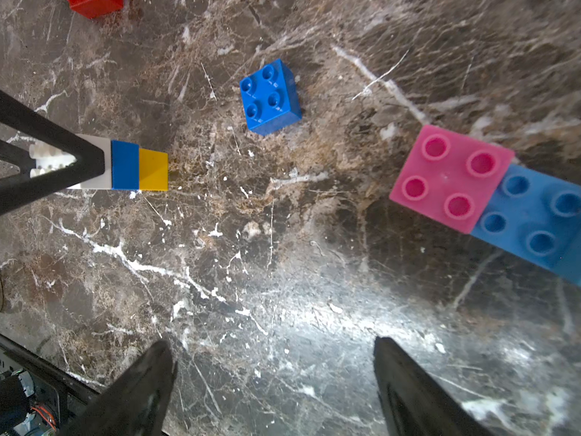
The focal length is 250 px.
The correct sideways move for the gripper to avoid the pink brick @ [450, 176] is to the left.
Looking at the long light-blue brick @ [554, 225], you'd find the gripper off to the left in this shot.
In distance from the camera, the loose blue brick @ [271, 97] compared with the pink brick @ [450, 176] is farther.
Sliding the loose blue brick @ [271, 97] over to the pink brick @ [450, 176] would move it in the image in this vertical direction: down.
